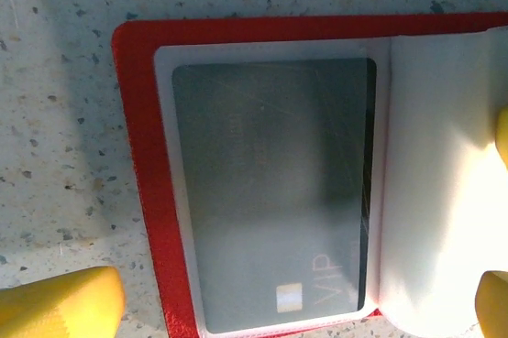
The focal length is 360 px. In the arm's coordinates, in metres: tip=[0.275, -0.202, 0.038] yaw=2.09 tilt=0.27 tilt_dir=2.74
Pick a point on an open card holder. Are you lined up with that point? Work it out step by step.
Open card holder: at (138, 169)
Going straight down, the gripper lands at: (286, 252)
Offset right in the image ≈ -0.040 m
Offset up in the image ≈ 0.029 m
Image right, in the arm's axes = (cos(yaw), sin(yaw)) = (cos(2.09), sin(2.09)) = (-0.496, 0.868)
Image up, in the arm's axes = (-sin(yaw), cos(yaw)) = (-0.868, -0.496)
Move = offset right × image right + offset up × image up = -0.040 × (-0.496, 0.868) + 0.029 × (-0.868, -0.496) = (-0.005, -0.049) m
Target = tip + move = (0.275, -0.202) + (-0.005, -0.049) = (0.270, -0.251) m
Length of the move = √((-0.005)² + (-0.049)²) = 0.049 m
Lined up (within 0.02 m)? 0.049 ≥ 0.02, so no
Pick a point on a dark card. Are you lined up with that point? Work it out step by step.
Dark card: at (276, 187)
Going straight down, the gripper lands at: (286, 252)
Offset right in the image ≈ -0.002 m
Offset up in the image ≈ 0.022 m
Image right, in the arm's axes = (cos(yaw), sin(yaw)) = (cos(2.09), sin(2.09)) = (-0.496, 0.868)
Image up, in the arm's axes = (-sin(yaw), cos(yaw)) = (-0.868, -0.496)
Move = offset right × image right + offset up × image up = -0.002 × (-0.496, 0.868) + 0.022 × (-0.868, -0.496) = (-0.018, -0.013) m
Target = tip + move = (0.275, -0.202) + (-0.018, -0.013) = (0.257, -0.215) m
Length of the move = √((-0.018)² + (-0.013)²) = 0.022 m
Lined up (within 0.02 m)? 0.022 ≥ 0.02, so no
